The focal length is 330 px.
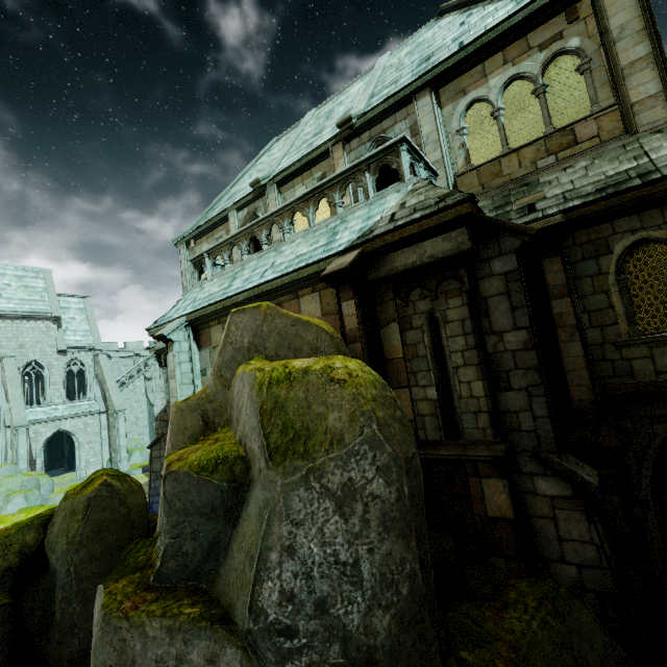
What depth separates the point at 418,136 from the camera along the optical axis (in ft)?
32.4

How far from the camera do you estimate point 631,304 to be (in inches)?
251

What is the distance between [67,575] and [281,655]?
4519 mm

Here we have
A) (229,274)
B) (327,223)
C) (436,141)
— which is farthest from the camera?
(229,274)

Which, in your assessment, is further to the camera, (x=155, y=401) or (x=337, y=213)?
(x=155, y=401)

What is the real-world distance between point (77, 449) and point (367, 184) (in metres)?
37.6

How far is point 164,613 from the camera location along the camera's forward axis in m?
3.41

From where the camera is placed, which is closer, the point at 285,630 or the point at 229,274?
the point at 285,630

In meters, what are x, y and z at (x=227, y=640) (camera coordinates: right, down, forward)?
(-1.01, 2.93, 3.19)

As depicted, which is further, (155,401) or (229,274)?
(155,401)

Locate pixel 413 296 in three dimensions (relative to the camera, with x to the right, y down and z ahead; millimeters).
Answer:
(1595, -740, 6672)

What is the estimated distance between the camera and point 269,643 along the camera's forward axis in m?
3.10

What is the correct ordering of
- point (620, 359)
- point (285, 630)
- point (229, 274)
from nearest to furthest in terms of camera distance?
point (285, 630)
point (620, 359)
point (229, 274)

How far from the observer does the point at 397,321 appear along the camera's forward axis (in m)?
6.79

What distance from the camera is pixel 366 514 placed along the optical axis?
10.7 ft

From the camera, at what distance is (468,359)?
6027 millimetres

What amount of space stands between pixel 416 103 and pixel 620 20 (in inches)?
181

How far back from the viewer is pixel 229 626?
3.25 meters

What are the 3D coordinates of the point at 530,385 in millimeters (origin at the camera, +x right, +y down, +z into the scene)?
(3394, 886, 5730)

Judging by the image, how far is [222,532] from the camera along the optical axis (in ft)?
12.6

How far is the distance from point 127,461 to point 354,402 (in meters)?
35.9

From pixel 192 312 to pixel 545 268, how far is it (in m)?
9.69

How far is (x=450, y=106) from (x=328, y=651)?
11.8 metres
